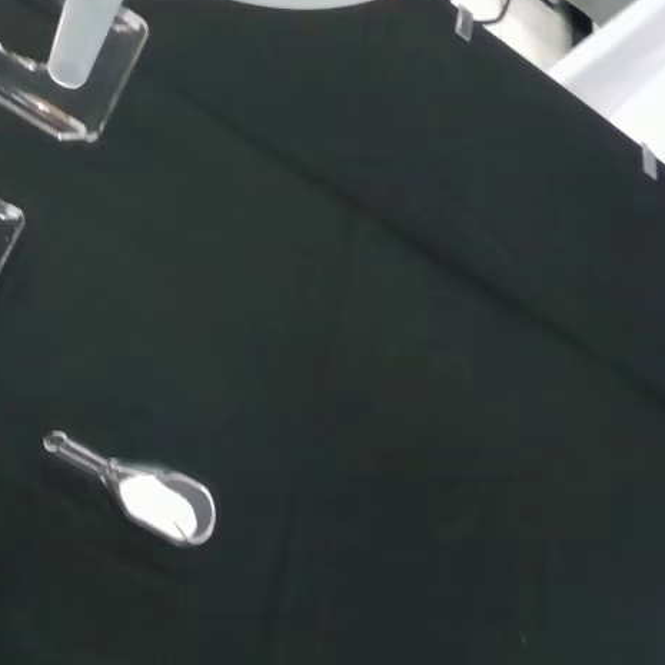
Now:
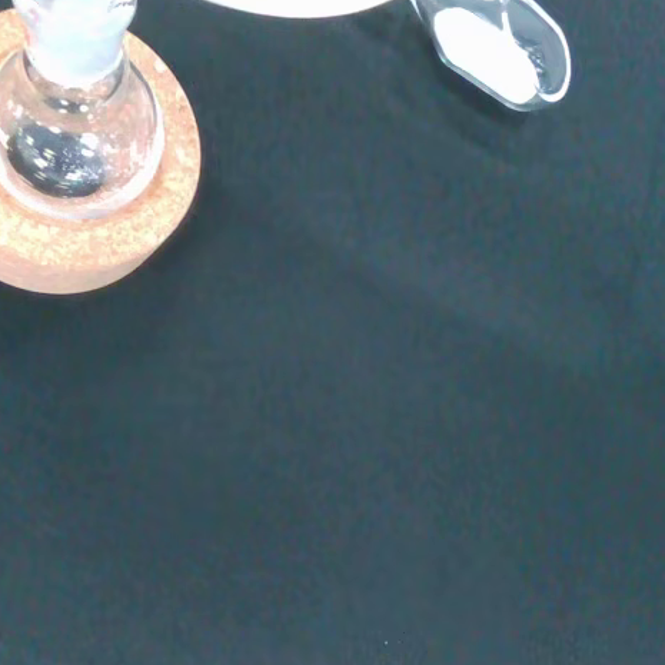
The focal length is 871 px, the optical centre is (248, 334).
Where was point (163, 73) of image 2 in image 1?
out of view
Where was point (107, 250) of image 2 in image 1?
out of view
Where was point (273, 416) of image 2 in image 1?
out of view
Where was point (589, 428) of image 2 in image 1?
out of view
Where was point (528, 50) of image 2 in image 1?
[186, 504]
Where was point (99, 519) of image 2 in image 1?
out of view
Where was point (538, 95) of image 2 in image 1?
[192, 535]
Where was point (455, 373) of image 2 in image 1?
out of view
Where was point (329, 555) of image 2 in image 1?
out of view
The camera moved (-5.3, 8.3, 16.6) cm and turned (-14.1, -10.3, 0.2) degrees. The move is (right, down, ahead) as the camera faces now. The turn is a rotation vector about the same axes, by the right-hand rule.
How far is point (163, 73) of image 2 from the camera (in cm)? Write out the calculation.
In image 1: out of view, so can't triangulate
Estimated depth ≈ 26.1 cm
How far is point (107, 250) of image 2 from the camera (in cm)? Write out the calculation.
In image 1: out of view, so can't triangulate
Estimated depth ≈ 24.5 cm
